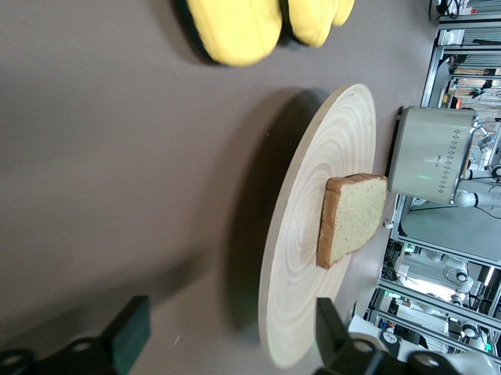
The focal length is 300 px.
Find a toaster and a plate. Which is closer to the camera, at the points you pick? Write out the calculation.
Toaster: pixel (430, 152), depth ≈ 81.3 cm
Plate: pixel (289, 258), depth ≈ 27.6 cm
Compare the depths: 27.6 < 81.3
Closer to the camera: plate
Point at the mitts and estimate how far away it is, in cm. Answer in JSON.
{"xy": [235, 27], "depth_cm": 16.4}
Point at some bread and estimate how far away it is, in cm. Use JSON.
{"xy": [352, 217], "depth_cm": 35.4}
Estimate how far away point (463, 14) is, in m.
1.135
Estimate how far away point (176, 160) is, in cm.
16.7
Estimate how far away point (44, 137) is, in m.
0.108
